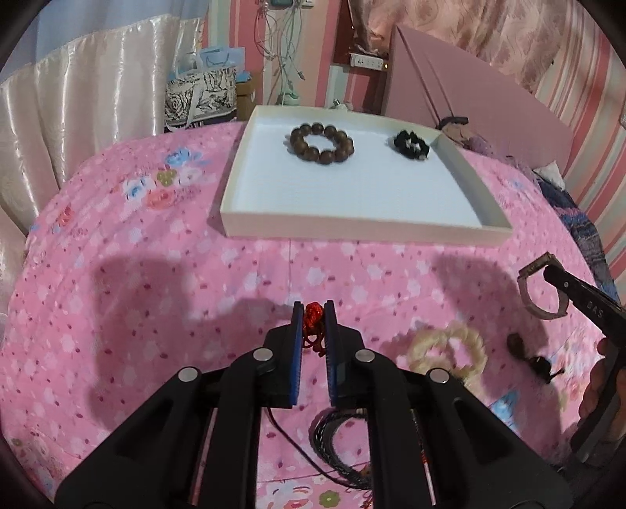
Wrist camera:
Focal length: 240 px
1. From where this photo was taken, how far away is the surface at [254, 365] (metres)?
0.067 metres
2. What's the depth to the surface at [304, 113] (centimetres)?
33.5 centimetres
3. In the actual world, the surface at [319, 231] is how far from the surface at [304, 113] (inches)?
9.2 inches
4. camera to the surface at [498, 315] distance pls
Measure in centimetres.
18.8 centimetres
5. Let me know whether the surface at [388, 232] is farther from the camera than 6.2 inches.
Yes
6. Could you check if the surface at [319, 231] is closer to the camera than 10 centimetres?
No
